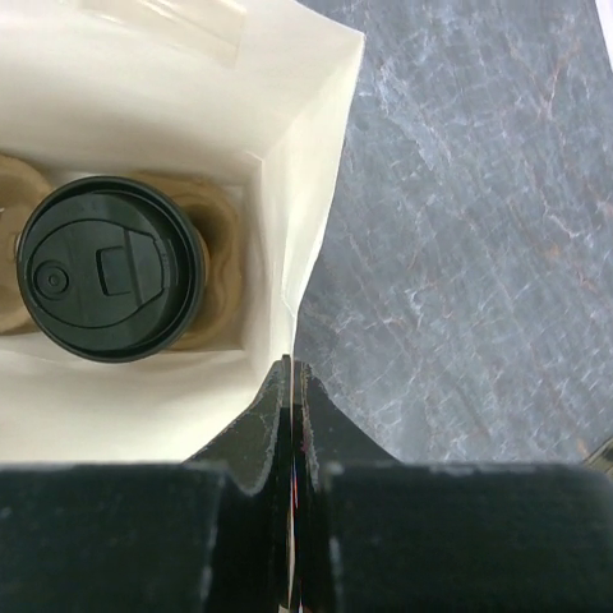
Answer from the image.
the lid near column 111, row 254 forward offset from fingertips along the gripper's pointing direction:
83 mm.
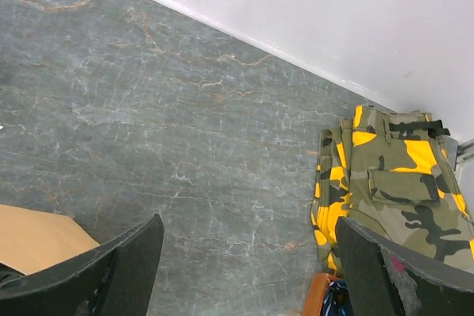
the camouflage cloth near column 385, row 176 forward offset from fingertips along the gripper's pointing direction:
262 mm.
